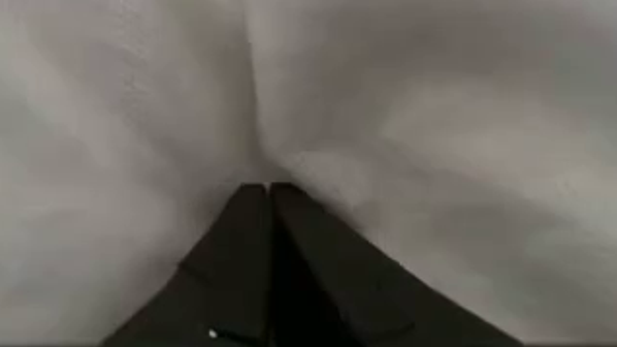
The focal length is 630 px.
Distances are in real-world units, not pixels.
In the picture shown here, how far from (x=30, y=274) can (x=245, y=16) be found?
0.060 meters

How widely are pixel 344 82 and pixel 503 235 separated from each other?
3.5 cm

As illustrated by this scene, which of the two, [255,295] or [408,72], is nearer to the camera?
[255,295]

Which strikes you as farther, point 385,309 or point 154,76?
point 154,76

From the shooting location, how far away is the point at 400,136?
10.9cm

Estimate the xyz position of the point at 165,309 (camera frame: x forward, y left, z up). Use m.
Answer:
(0.063, 0.015, -0.014)

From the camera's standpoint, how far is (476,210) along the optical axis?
0.338ft

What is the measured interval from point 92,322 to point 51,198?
0.023 metres

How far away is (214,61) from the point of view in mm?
116

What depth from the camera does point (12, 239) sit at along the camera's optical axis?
0.105m

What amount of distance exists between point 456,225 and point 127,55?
2.53 inches

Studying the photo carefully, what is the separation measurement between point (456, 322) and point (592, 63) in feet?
0.178

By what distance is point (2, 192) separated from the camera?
0.350 feet

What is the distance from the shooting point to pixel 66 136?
0.110 m

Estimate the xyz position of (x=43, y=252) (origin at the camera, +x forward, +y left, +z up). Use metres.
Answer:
(0.106, 0.046, -0.014)

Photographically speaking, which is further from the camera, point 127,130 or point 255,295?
point 127,130

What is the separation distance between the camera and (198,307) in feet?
0.211

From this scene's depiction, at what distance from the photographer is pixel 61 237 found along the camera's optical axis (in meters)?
0.107

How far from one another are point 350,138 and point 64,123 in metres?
0.052

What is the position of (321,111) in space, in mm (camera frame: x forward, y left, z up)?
(113, -2, 11)

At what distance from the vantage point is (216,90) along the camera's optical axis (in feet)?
0.381
